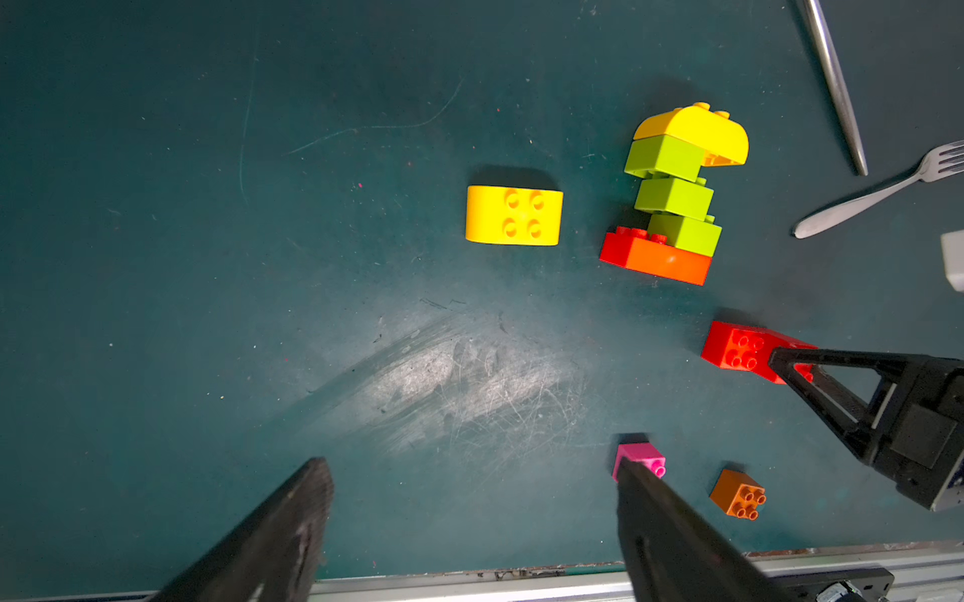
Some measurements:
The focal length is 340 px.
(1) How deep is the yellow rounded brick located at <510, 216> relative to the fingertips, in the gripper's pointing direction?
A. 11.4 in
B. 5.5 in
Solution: B
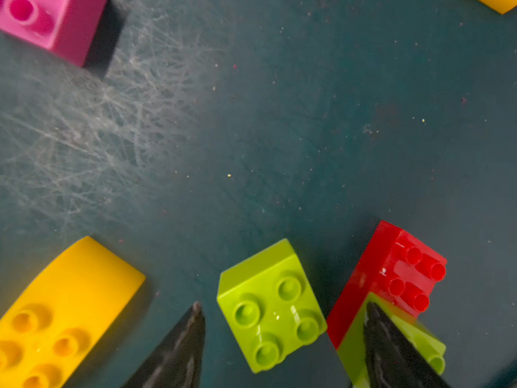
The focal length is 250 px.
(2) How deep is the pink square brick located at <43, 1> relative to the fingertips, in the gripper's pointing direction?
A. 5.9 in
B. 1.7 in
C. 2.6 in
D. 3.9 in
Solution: B
